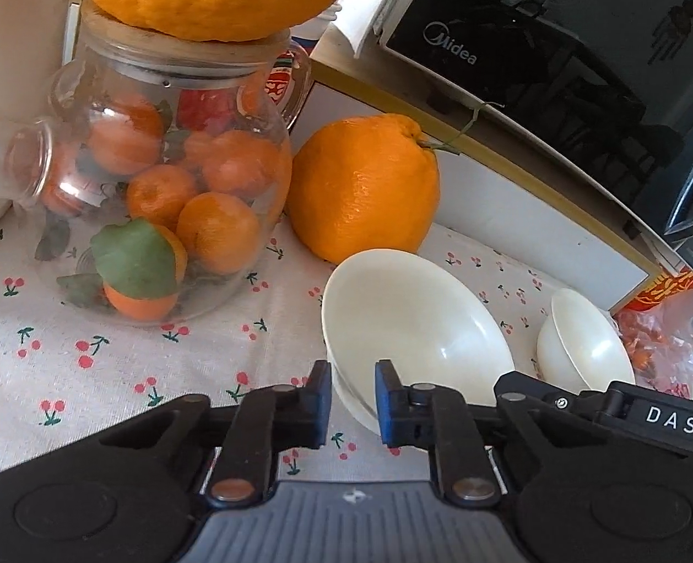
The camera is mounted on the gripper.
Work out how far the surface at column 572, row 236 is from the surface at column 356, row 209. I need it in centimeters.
That's roughly 28.9 cm.
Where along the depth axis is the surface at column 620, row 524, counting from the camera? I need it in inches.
I'd estimate 1.7 in.
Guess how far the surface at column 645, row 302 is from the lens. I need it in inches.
Roughly 24.0 in.
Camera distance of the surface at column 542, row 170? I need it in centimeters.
Its depth is about 35.8 cm.
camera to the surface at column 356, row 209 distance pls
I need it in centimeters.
Approximately 21.5 cm.
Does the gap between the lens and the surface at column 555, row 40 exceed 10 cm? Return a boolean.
True
